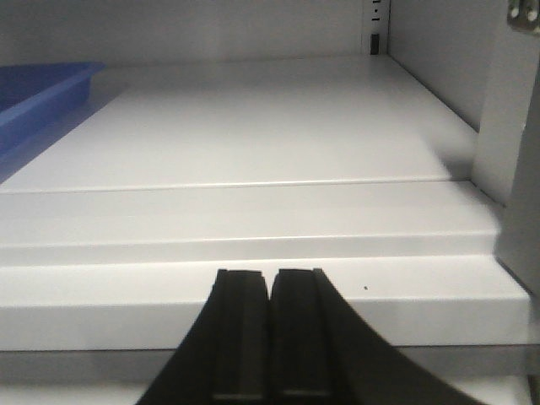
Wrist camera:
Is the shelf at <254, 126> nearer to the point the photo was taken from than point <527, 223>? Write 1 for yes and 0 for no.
0
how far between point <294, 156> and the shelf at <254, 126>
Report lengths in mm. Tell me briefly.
The shelf at <254, 126> lies at a distance from point <294, 156> of about 66 millimetres.
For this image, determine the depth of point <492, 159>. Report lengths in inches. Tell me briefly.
The z-distance from the camera to point <492, 159> is 8.1 inches.
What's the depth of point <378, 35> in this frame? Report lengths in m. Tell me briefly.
The distance between the lens and point <378, 35> is 0.528 metres.
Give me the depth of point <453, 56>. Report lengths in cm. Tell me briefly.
Point <453, 56> is at a depth of 32.2 centimetres.
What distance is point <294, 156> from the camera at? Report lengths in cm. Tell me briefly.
Looking through the camera, point <294, 156> is about 26.8 centimetres away.
